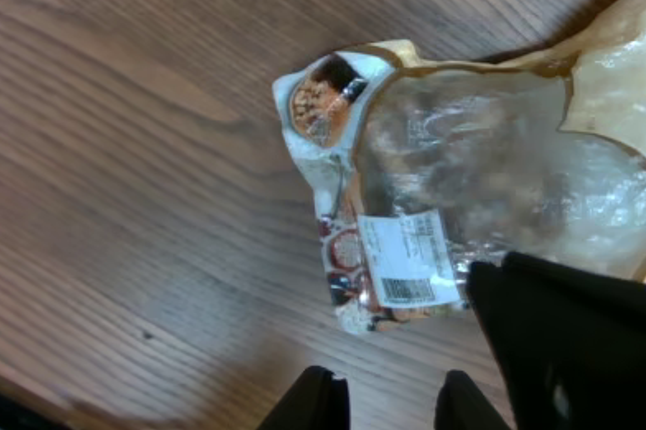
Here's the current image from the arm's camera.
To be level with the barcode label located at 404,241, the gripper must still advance 13.5 cm.
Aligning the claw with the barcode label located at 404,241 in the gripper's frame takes 0.8 cm to the right and 4.5 cm down.
